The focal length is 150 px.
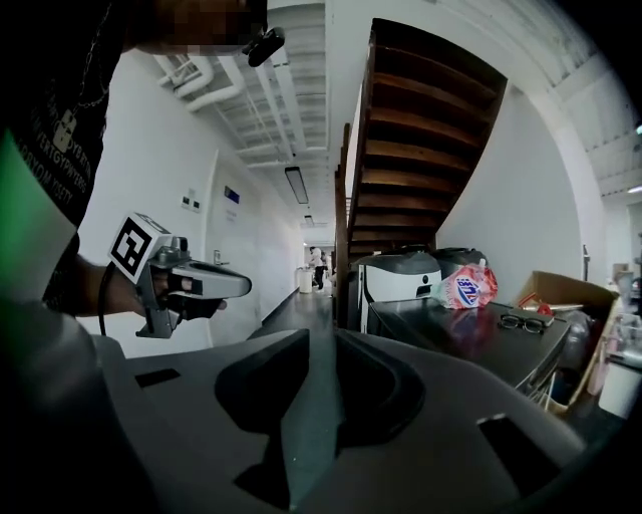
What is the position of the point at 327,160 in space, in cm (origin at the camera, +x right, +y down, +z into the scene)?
(9.6, -150.6, 210.6)

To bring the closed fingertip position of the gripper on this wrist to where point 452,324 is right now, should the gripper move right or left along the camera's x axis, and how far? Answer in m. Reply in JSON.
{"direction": "right", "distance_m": 0.408}

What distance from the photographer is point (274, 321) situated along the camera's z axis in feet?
8.00

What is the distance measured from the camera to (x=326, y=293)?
4728 millimetres

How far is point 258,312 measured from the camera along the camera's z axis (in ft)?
7.07

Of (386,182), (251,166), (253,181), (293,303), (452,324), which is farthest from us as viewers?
(293,303)

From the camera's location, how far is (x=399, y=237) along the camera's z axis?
1.94 meters

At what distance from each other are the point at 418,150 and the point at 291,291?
13.805 ft

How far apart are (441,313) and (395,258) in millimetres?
490

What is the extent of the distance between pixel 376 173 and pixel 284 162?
46.60 inches

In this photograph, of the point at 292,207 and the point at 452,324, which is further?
the point at 292,207

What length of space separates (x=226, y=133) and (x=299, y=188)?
4.461ft

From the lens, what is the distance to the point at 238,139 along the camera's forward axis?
1.36 metres

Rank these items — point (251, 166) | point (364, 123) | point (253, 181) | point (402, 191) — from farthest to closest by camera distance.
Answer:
point (253, 181) → point (251, 166) → point (402, 191) → point (364, 123)

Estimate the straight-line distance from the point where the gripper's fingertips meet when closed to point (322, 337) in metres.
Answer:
2.10

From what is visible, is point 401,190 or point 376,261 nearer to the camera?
point 376,261

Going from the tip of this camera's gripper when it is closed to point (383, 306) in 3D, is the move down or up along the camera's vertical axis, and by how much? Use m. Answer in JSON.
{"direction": "down", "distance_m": 0.156}

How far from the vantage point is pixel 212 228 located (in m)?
1.22

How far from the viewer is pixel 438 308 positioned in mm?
505

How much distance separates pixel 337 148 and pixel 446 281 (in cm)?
178.2

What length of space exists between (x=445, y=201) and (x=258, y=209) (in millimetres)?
2610

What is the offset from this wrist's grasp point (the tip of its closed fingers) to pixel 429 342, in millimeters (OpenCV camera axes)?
(270, 153, 186)

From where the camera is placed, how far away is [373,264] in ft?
3.19

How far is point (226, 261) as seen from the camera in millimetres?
1452

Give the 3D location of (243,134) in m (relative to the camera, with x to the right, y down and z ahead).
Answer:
(-0.914, -1.449, 1.369)

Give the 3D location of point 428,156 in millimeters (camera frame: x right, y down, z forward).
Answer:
(983, -930, 1062)

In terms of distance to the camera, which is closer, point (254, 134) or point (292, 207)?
point (254, 134)
